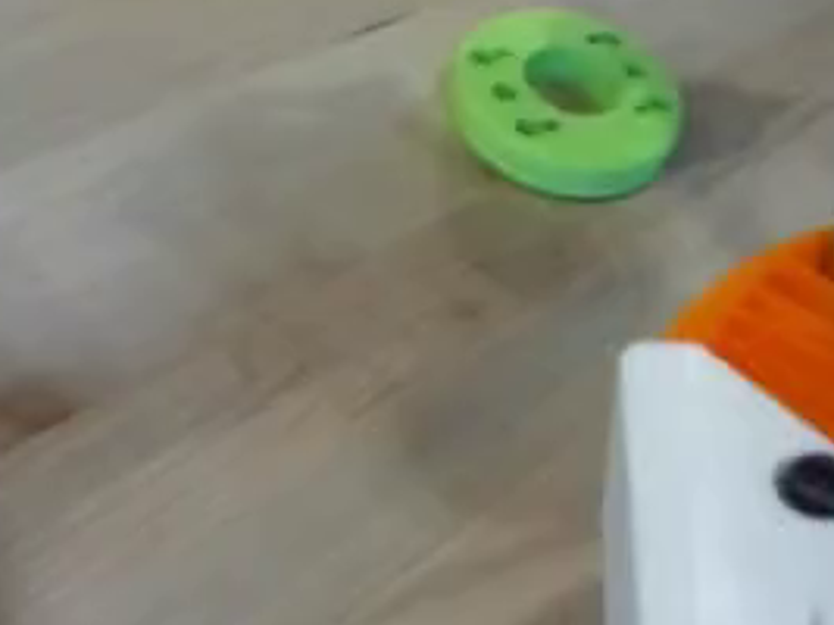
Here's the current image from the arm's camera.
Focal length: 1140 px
Question: need width of the lime-green disc
Answer in centimeters. Answer in a sentence.
Answer: That'd be about 8.8cm.

Question: Say the depth of the lime-green disc. Answer in centimeters. Tell me briefly.
Answer: Somewhere near 44.4cm.

